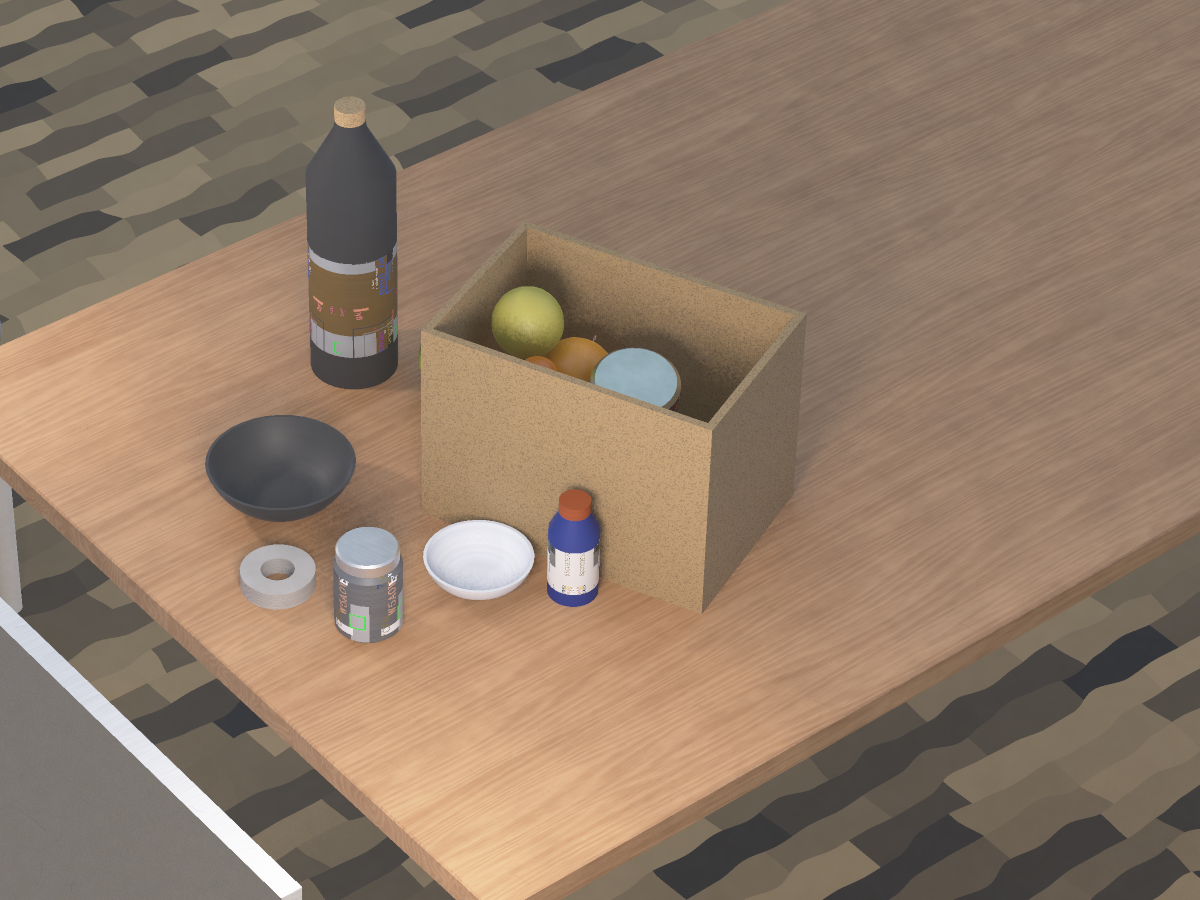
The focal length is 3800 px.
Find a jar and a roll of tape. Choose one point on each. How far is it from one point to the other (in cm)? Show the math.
Jar: pixel (368, 585), depth ≈ 345.1 cm
Roll of tape: pixel (277, 589), depth ≈ 352.9 cm
Offset across the image ≈ 8.9 cm
Depth offset = 352.9 − 345.1 = 7.8 cm
Distance = √(offset across the image² + depth offset²) = √(8.9² + 7.8²) = 11.8 cm
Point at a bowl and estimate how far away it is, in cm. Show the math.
Pixel: (280, 466)
Edge pixels: (206, 468), (354, 468)
Apparent span = 354 − 206 = 148 px
Physical span ≈ 14.1 cm
Depth = focal length × physical span ÷ apparent span = 3800 × 14.1 ÷ 148 = 362.0 cm
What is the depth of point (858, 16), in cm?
435.3
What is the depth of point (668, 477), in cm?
346.6
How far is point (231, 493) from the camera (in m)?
3.645
